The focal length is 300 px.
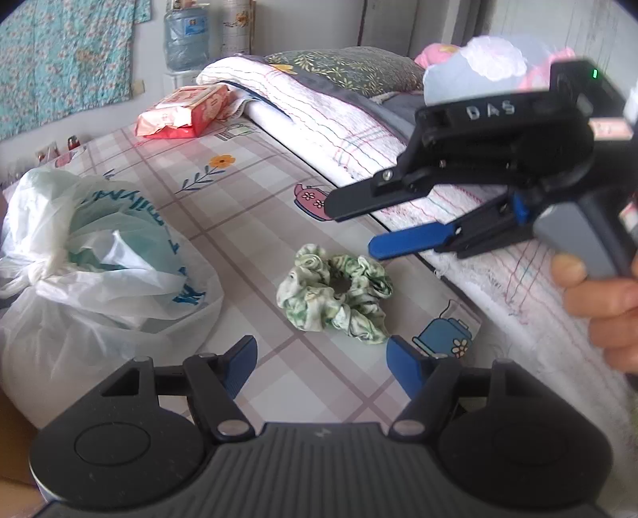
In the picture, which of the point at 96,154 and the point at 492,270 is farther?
the point at 96,154

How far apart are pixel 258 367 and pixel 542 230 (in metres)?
0.20

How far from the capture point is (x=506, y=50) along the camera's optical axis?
300 mm

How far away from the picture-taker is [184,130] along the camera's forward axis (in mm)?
407

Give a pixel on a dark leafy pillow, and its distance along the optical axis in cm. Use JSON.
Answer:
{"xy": [351, 68], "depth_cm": 48.4}

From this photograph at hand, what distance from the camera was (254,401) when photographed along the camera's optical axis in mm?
184

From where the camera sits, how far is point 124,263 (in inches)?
6.14

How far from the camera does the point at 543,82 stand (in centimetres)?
28.5

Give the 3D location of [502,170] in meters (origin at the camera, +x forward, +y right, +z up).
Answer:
(0.110, 0.079, 0.046)

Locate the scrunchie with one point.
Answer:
(339,295)

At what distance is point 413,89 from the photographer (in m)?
0.60

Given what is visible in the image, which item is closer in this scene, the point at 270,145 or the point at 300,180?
the point at 300,180

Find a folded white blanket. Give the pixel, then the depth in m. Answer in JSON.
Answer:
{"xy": [319, 108], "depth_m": 0.388}

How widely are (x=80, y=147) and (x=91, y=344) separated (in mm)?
542

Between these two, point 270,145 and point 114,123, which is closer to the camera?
point 270,145

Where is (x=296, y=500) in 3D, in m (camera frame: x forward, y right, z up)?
(0.040, -0.005, -0.039)

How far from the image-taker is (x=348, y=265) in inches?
9.03

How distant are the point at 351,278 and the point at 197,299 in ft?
0.40

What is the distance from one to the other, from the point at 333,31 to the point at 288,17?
1.369ft

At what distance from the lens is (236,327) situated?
0.22 m

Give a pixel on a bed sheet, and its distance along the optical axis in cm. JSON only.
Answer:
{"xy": [255, 207], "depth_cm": 31.9}
